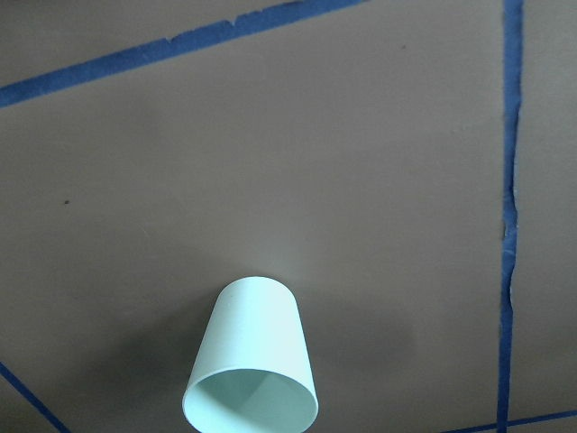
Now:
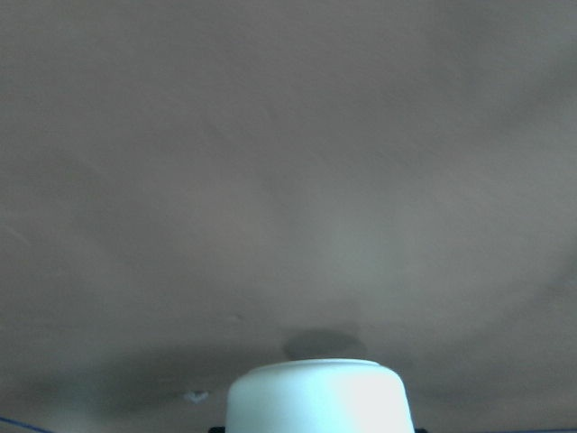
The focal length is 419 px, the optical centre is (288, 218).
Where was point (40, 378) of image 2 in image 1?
[111, 355]
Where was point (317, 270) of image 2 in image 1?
[257, 251]
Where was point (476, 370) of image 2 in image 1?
[356, 336]
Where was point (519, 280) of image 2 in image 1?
[339, 255]
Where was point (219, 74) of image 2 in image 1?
[221, 172]
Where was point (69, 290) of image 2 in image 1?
[155, 267]
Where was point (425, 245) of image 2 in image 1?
[294, 235]
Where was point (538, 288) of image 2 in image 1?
[350, 260]
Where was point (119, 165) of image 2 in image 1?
[189, 201]
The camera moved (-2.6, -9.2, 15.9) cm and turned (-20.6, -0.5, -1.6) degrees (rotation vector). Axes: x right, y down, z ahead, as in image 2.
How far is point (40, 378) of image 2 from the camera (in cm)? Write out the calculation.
Match in image 1: (111, 355)
Lens distortion: small
Corrected for the turn = (111, 355) rotated by (20.6, 0.5, 1.6) degrees = (122, 195)
Parallax in y = 195 - 378 = -183 px
Pixels from centre = 195 - 218 = -23 px
Depth = (focal length · move down - pixels from centre · move ahead) / parallax = (419 · (-9.2) - (-23) · 15.9) / (-183) = (-3854.8 - (-365.7)) / (-183) = -3489.1 / (-183) = 19.1 cm
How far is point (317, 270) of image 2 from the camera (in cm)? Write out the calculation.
Match in image 1: (257, 251)
Lens distortion: small
Corrected for the turn = (257, 251) rotated by (20.6, 0.5, 1.6) degrees = (261, 96)
Parallax in y = 96 - 270 = -174 px
Pixels from centre = 96 - 218 = -122 px
Depth = (focal length · move down - pixels from centre · move ahead) / parallax = (419 · (-9.2) - (-122) · 15.9) / (-174) = (-3854.8 - (-1939.8)) / (-174) = -1915 / (-174) = 11.0 cm
